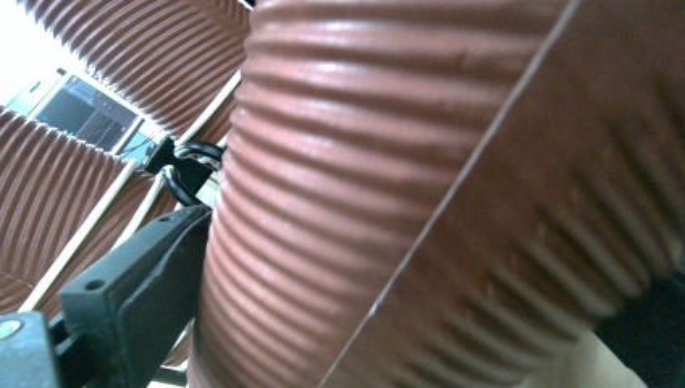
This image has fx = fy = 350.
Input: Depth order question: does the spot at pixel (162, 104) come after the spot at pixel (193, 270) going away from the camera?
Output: Yes
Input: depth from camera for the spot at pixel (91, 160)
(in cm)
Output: 15.8
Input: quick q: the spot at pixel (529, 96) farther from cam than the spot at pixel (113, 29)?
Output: No
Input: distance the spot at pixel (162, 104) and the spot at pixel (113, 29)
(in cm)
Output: 3.6
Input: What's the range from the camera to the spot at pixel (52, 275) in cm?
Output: 13.5
